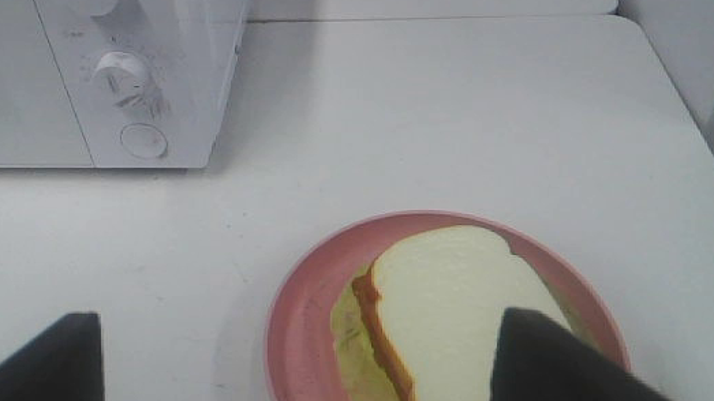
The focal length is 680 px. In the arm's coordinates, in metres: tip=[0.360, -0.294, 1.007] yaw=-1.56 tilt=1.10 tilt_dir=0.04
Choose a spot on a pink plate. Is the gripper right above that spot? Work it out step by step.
Pink plate: at (306, 386)
Spot straight below the gripper: below the picture
Offset right in the picture ≈ -0.005 m
Offset up in the picture ≈ 0.126 m
Picture right, in the arm's axes = (cos(yaw), sin(yaw)) = (cos(-1.56), sin(-1.56)) = (0.011, -1.000)
Picture up, in the arm's axes = (-sin(yaw), cos(yaw)) = (1.000, 0.011)
Move = offset right * picture right + offset up * picture up = -0.005 * (0.011, -1.000) + 0.126 * (1.000, 0.011) = (0.126, 0.006) m
New position = tip + move = (0.360, -0.294) + (0.126, 0.006) = (0.486, -0.288) m
Length of the move = sqrt(0.126^2 + 0.006^2) = 0.126 m
Lined up (within 0.02 m)? 0.126 >= 0.02, so no
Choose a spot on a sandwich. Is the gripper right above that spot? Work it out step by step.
Sandwich: at (449, 338)
Spot straight below the gripper: below the picture
Offset right in the picture ≈ 0.076 m
Offset up in the picture ≈ 0.129 m
Picture right, in the arm's axes = (cos(yaw), sin(yaw)) = (cos(-1.56), sin(-1.56)) = (0.011, -1.000)
Picture up, in the arm's axes = (-sin(yaw), cos(yaw)) = (1.000, 0.011)
Move = offset right * picture right + offset up * picture up = 0.076 * (0.011, -1.000) + 0.129 * (1.000, 0.011) = (0.130, -0.075) m
New position = tip + move = (0.360, -0.294) + (0.130, -0.075) = (0.490, -0.369) m
Length of the move = sqrt(0.130^2 + (-0.075)^2) = 0.150 m
Lined up (within 0.02 m)? 0.150 >= 0.02, so no
